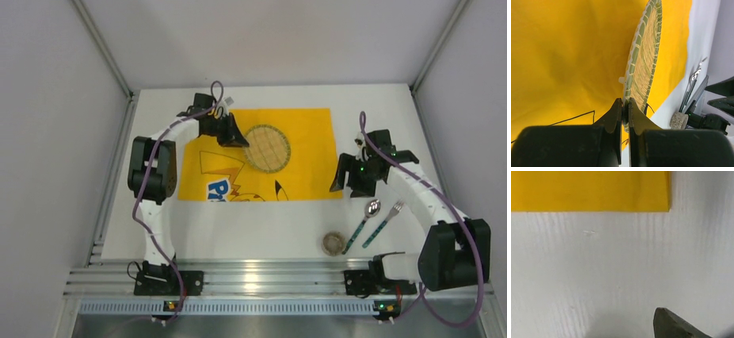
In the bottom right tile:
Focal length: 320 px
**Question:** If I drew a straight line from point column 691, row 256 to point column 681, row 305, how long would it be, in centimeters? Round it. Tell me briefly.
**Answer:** Point column 691, row 256 and point column 681, row 305 are 4 cm apart.

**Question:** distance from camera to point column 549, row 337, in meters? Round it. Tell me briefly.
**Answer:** From where the picture was taken, point column 549, row 337 is about 0.29 m away.

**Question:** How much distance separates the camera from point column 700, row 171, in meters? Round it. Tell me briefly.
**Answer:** Looking through the camera, point column 700, row 171 is about 0.18 m away.

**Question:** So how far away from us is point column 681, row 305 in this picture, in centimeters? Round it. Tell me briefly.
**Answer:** The distance between the lens and point column 681, row 305 is 23 cm.

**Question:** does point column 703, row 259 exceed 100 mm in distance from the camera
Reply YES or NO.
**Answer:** YES

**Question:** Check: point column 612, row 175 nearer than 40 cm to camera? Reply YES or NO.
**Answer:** YES

